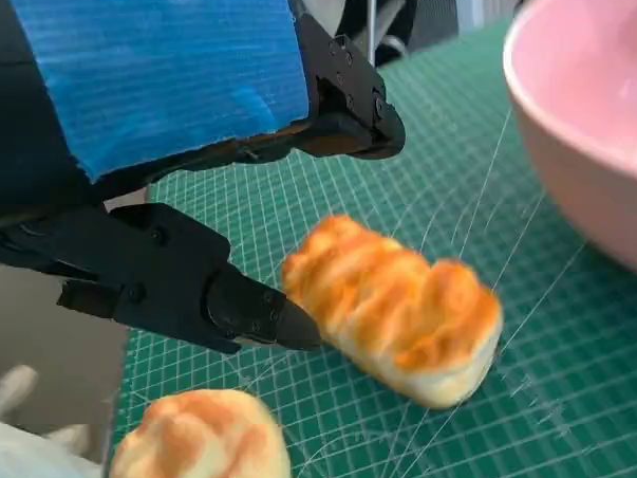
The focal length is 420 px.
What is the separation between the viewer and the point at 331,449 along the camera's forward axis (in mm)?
188

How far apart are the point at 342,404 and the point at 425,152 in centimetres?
18.8

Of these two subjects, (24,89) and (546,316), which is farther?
(546,316)

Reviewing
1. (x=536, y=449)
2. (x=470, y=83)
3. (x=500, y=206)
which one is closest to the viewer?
(x=536, y=449)

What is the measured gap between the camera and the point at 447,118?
0.321m

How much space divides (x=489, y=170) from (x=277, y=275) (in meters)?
0.155

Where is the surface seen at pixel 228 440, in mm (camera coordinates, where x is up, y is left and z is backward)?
(-76, 34, -156)

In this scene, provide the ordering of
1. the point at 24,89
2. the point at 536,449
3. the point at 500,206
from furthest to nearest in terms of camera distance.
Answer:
the point at 500,206, the point at 536,449, the point at 24,89

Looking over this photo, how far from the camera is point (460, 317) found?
0.540 feet

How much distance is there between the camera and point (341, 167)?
1.066 feet

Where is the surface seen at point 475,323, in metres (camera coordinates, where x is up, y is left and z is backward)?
(-0.033, -0.062, -0.163)

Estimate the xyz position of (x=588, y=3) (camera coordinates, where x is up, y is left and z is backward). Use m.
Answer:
(0.110, -0.126, -0.192)

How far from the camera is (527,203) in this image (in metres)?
0.244

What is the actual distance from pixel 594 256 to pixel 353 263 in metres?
0.125

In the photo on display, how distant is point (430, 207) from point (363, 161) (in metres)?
0.077

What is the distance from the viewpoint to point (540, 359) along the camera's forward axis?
0.184 m

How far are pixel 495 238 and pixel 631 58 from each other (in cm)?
11.0

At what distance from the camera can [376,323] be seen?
174mm

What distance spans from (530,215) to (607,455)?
0.127 metres

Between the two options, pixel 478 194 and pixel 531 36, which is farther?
pixel 478 194

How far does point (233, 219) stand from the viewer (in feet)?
1.071

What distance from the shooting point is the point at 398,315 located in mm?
174

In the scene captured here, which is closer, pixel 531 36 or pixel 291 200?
pixel 531 36
